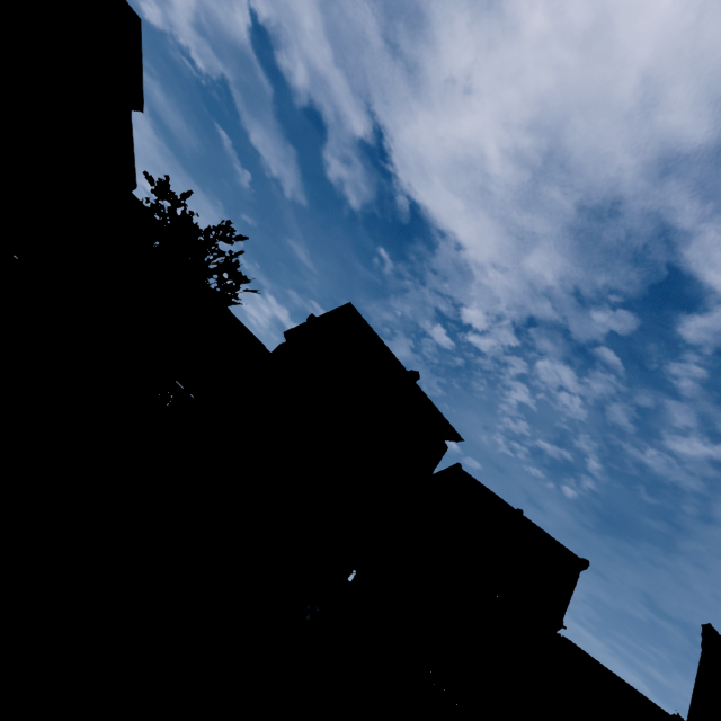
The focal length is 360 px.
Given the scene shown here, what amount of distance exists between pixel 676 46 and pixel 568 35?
73.3 feet

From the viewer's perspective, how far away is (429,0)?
77.9 metres

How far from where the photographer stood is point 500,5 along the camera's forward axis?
7831 centimetres

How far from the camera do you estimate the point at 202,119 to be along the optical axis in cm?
7706

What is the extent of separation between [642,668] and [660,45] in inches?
5276

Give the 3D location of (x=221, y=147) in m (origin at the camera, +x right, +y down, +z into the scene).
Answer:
(-30.80, -47.26, 79.81)

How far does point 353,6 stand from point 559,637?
355 feet

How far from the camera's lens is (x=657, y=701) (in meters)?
74.6

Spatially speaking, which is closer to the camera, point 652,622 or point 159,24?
point 159,24

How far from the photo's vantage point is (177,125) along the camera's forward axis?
75.6 meters

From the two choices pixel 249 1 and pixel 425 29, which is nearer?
pixel 249 1

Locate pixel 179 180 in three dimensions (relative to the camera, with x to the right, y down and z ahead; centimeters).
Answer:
(-3928, -3903, 7831)

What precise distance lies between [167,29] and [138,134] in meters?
20.3

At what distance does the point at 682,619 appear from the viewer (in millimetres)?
78875

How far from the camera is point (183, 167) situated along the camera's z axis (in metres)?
78.1

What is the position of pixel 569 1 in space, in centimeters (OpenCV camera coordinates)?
(4485, -7701, 7738)

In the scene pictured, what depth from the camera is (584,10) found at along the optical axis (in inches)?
3056

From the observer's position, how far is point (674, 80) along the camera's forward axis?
79.3 meters

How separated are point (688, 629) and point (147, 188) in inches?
5894

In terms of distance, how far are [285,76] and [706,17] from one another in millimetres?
88409

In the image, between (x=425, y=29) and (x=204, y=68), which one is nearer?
(x=204, y=68)
